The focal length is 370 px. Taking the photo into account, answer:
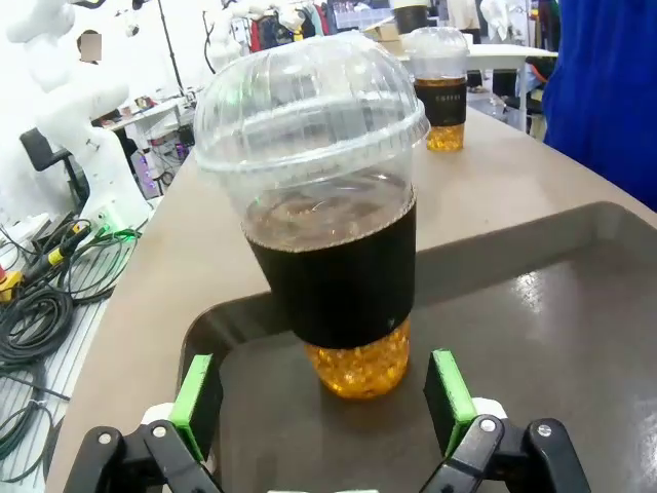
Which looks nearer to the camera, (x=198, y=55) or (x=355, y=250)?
(x=355, y=250)

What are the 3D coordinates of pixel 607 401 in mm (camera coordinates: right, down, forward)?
(158, 83, 159)

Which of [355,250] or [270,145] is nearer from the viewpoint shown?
[270,145]

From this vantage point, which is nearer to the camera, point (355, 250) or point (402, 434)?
point (355, 250)

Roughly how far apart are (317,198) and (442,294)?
17.5cm

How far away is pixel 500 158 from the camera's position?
0.46 metres

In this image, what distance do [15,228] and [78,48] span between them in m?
2.39

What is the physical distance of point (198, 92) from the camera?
2.48m

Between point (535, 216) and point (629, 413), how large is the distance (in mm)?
226

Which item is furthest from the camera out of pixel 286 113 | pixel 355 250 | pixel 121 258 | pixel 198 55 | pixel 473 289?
pixel 198 55

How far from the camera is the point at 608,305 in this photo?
0.21 meters

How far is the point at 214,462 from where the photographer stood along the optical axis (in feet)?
0.58

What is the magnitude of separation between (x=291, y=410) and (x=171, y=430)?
126 mm

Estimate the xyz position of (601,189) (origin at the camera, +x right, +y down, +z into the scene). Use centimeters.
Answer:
(31.9, -7.8, 35.2)

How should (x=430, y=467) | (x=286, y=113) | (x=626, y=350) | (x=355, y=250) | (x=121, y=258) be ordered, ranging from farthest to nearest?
(x=121, y=258) → (x=626, y=350) → (x=430, y=467) → (x=355, y=250) → (x=286, y=113)

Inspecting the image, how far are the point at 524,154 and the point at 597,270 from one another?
0.27 m

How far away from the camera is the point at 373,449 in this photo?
0.573 feet

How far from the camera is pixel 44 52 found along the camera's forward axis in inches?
24.39

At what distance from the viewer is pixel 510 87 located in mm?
3528

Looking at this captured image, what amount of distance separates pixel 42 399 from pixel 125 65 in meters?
2.19

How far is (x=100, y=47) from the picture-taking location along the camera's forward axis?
234.7 centimetres

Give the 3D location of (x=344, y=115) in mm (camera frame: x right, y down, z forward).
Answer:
(5, -42, 106)

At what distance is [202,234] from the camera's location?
1.371ft
